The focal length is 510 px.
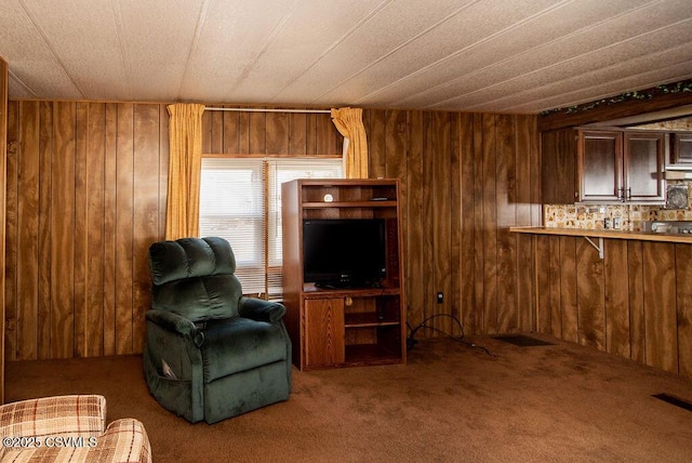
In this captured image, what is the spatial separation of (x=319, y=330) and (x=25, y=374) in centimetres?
234

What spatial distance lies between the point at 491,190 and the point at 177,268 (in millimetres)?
3313

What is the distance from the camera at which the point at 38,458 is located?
1646 mm

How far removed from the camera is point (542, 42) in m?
3.17

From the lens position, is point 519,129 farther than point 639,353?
Yes

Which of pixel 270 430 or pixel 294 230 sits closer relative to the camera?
pixel 270 430

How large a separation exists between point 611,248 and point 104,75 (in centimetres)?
440

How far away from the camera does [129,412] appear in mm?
3283

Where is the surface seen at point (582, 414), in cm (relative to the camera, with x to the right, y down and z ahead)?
(146, 113, 318)

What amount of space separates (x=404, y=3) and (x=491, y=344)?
3454mm

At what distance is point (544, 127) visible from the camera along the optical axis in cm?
544

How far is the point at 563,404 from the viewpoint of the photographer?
11.1ft

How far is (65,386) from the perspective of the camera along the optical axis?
3797 mm

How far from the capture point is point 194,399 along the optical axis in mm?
3045

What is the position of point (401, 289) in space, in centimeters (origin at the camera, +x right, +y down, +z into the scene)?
(47, 49, 433)

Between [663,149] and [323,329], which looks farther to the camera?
[663,149]

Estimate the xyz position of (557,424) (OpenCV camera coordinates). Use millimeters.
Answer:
(1249, 1140, 3039)

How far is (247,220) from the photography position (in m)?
4.86

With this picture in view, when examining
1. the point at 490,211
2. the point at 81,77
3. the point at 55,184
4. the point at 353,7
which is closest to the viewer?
the point at 353,7

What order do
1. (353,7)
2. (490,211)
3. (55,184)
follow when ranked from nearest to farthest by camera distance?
(353,7), (55,184), (490,211)

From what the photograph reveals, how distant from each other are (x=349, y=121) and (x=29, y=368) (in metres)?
3.50

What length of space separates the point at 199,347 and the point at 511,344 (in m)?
3.11

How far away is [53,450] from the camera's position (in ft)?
5.62
